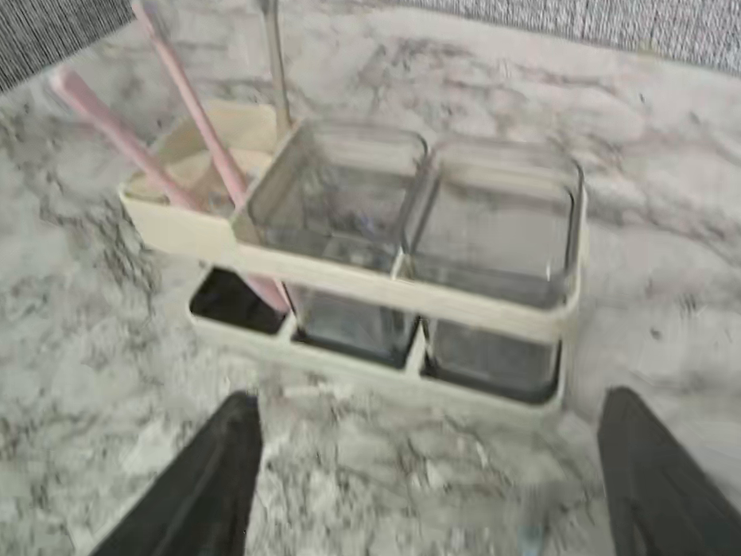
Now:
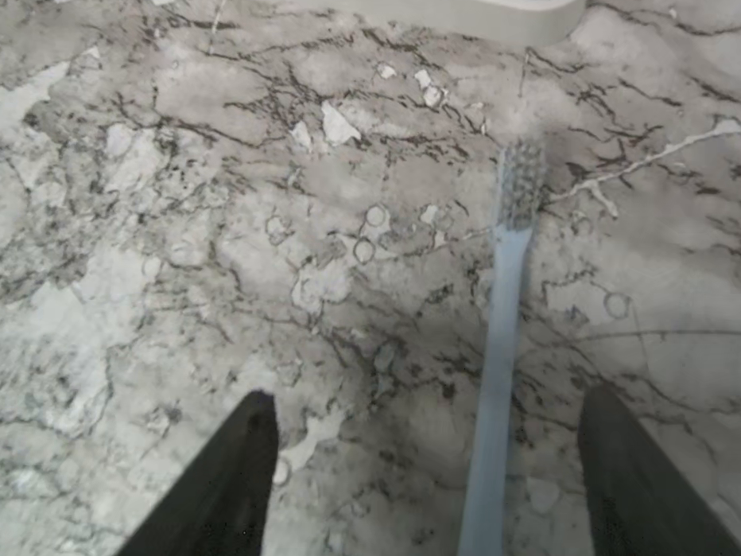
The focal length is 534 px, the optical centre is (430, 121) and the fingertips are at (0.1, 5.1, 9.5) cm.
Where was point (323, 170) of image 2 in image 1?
[427, 504]
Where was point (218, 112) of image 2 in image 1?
[370, 466]
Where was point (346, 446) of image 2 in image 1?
out of view
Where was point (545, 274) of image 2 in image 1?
out of view
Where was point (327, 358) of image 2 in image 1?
out of view
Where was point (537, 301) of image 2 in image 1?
out of view
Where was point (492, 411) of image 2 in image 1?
out of view
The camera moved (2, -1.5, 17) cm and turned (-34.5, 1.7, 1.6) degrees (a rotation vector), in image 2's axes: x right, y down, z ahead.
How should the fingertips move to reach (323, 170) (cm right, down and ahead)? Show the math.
Match in image 1: (427, 504)
Lens distortion: small
With the camera's turn undone = (427, 504) rotated by (34.5, -1.7, -1.6) degrees = (417, 132)
Shift in x = 417 − 323 = 94 px
Pixels from centre = 417 − 430 = -13 px
Depth = (focal length × move right − pixels from centre × move ahead) / shift = (534 × 2 − (-13) × 17) / 94 = (1068 − (-221)) / 94 = 1289 / 94 = 13.7 cm
Right of the camera = (x − centre x) × depth / focal length = (323 − 430) × 13.7 / 534 = -2.7 cm
Down from the camera = (y − centre y) × depth / focal length = (170 − 121) × 13.7 / 534 = 1.3 cm
Offset = (right, down, depth) − fingertips = (-2.7, 1.3, 13.7) − (0.1, 5.1, 9.5) = (-2.8, -3.8, 4.2) cm
Between the fingers? no
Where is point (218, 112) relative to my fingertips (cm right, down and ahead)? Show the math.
Match in image 1: (370, 466)
Lens distortion: small
With the camera's turn undone = (370, 466) rotated by (34.5, -1.7, -1.6) degrees = (368, 108)
Shift in x = 368 − 218 = 150 px
Pixels from centre = 368 − 430 = -62 px
Depth = (focal length × move right − pixels from centre × move ahead) / shift = (534 × 2 − (-62) × 17) / 150 = (1068 − (-1054)) / 150 = 2122 / 150 = 14.1 cm
Right of the camera = (x − centre x) × depth / focal length = (218 − 430) × 14.1 / 534 = -5.6 cm
Down from the camera = (y − centre y) × depth / focal length = (112 − 121) × 14.1 / 534 = -0.2 cm
Offset = (right, down, depth) − fingertips = (-5.6, -0.2, 14.1) − (0.1, 5.1, 9.5) = (-5.7, -5.3, 4.6) cm
Between the fingers? no
